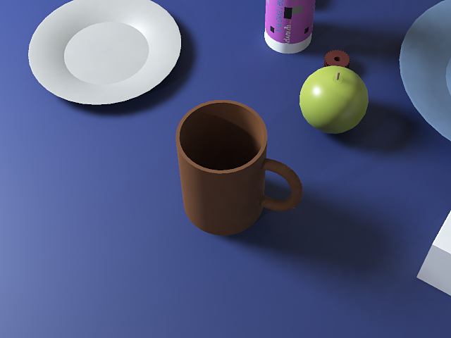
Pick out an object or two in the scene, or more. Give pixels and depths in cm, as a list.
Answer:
- mug (225, 148): 66.5 cm

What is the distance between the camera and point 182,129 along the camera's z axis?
0.599 metres

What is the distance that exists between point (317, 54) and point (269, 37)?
0.055m

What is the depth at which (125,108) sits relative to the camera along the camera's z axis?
738mm

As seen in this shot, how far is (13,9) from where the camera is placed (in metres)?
0.821

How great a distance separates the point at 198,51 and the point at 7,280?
1.037 feet

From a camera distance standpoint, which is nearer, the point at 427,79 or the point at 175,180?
the point at 175,180

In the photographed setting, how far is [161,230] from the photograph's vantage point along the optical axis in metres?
0.657

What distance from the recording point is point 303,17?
736mm

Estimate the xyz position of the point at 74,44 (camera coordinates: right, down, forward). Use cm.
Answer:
(-16.5, -13.6, 78.3)

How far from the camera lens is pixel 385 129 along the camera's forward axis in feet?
2.355

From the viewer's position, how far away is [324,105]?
0.672 metres

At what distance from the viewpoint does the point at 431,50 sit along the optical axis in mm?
761

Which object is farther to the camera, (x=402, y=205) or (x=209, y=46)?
(x=209, y=46)

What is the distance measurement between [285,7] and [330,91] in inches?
4.38

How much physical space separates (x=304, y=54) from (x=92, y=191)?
27.2 cm

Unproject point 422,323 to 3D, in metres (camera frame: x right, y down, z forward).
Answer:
(0.165, 0.130, 0.604)
